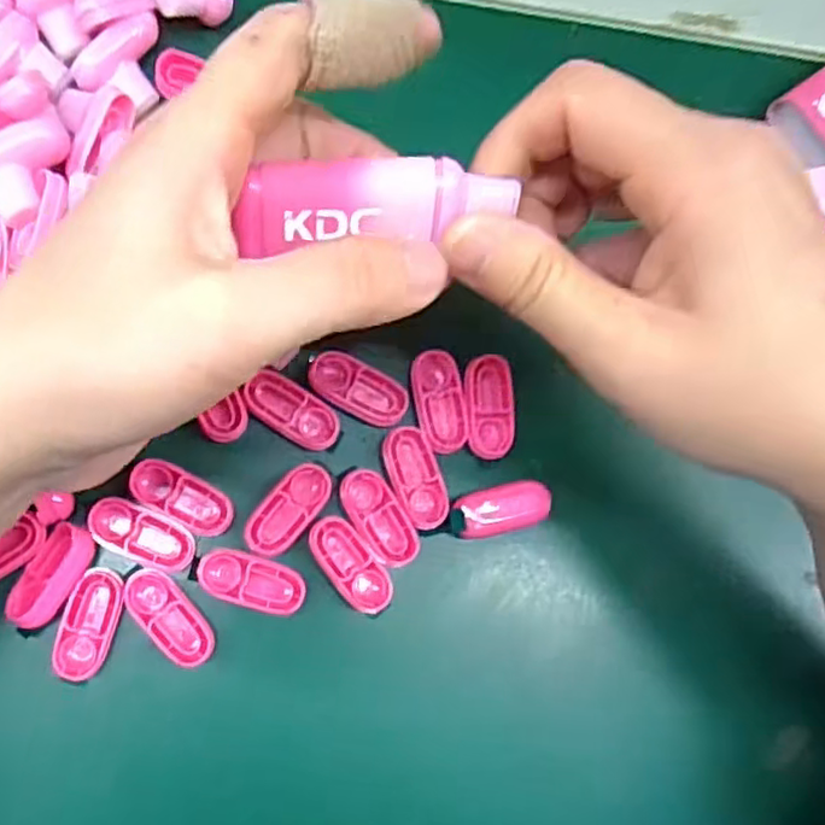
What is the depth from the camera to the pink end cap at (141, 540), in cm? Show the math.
Edges: (89, 512), (193, 559)
Actual size parallel to the image plane ≈ 3.6 cm
Size in the image = √((193 - 89)² + (559 - 512)²) = 114 px
Focal length ≈ 760 px
Depth = focal length × actual size / size in the image = 760 × 3.6 / 114 = 24.0 cm
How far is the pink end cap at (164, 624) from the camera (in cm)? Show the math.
Edges: (131, 574), (206, 662)
Actual size parallel to the image plane ≈ 3.6 cm
Size in the image = √((206 - 131)² + (662 - 574)²) = 116 px
Depth = focal length × actual size / size in the image = 760 × 3.6 / 116 = 23.6 cm
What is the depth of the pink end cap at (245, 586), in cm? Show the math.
Edges: (197, 565), (305, 599)
Actual size parallel to the image plane ≈ 3.6 cm
Size in the image = √((305 - 197)² + (599 - 565)²) = 113 px
Depth = focal length × actual size / size in the image = 760 × 3.6 / 113 = 24.2 cm
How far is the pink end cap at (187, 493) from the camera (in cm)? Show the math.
Edges: (131, 468), (230, 525)
Actual size parallel to the image plane ≈ 3.6 cm
Size in the image = √((230 - 131)² + (525 - 468)²) = 114 px
Depth = focal length × actual size / size in the image = 760 × 3.6 / 114 = 24.0 cm
